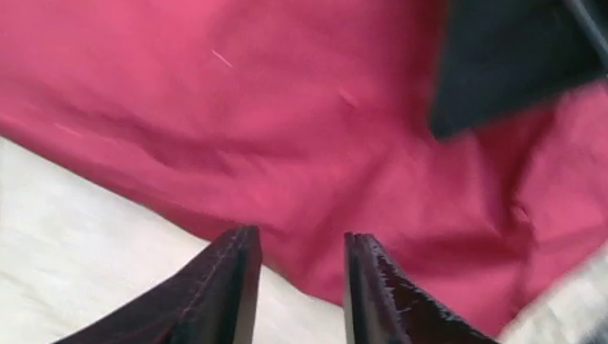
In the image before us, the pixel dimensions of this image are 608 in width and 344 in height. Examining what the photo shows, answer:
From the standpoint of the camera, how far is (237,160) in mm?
235

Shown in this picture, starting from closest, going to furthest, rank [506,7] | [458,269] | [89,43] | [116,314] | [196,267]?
[116,314], [196,267], [506,7], [89,43], [458,269]

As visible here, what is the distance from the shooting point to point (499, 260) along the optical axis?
247mm

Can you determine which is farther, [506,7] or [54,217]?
[54,217]

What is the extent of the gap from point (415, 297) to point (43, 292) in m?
0.20

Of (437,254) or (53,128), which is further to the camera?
(437,254)

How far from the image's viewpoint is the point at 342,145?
0.24m

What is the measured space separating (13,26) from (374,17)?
14.3 cm

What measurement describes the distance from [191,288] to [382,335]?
0.120ft

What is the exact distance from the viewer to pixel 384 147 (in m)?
0.25

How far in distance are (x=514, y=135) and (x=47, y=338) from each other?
0.723ft

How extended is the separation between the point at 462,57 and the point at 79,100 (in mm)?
150

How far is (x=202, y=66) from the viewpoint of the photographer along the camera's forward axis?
23.0cm

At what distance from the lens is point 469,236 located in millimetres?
252

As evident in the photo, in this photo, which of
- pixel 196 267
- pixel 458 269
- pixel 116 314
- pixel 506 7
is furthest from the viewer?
pixel 458 269

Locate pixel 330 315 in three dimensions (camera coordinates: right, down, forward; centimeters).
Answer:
(1.3, 6.7, 26.6)

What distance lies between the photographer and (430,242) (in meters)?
0.25

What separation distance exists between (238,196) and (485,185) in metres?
0.11

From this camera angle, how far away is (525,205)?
0.25 meters

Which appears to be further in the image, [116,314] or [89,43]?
[89,43]

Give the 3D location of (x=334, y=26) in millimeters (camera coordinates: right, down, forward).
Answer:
(13, -61, 236)

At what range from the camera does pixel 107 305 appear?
0.817 ft

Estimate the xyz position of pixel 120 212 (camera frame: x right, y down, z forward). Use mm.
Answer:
(-77, 17, 243)
